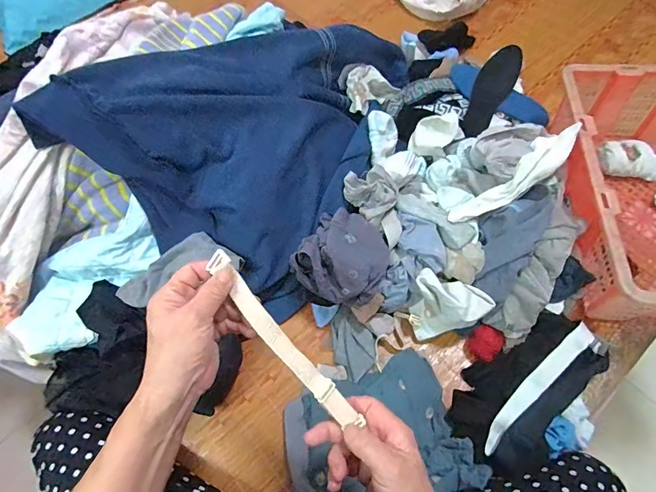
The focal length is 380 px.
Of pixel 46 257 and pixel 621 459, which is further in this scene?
pixel 621 459

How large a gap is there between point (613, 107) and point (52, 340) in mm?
1037

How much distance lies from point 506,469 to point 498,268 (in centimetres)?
27.4

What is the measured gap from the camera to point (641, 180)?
0.725 metres

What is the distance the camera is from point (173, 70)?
566mm

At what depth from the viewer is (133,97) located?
52.7cm

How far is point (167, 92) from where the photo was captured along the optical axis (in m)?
0.554

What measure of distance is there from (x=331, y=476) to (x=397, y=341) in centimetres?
29.3

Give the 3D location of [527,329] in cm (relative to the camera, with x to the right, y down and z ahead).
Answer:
(30.3, 12.6, 57.5)

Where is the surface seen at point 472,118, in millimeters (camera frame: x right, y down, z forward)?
(300, -264, 784)

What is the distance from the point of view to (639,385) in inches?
42.81

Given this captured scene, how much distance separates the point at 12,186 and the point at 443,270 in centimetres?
63.7

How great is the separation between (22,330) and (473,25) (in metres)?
1.160

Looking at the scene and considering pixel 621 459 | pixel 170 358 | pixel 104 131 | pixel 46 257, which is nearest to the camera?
pixel 170 358

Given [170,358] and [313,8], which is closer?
[170,358]

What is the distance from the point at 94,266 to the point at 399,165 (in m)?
0.550

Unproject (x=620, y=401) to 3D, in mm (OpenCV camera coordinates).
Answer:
(863, 460, 1119)

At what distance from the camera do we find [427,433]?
1.812ft

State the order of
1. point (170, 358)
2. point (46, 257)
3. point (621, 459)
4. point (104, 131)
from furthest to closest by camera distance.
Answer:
1. point (621, 459)
2. point (46, 257)
3. point (104, 131)
4. point (170, 358)

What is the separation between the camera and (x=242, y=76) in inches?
24.34

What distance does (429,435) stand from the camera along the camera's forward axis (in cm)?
55.1

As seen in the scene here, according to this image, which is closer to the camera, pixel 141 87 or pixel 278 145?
pixel 141 87

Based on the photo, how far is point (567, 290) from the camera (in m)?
0.587
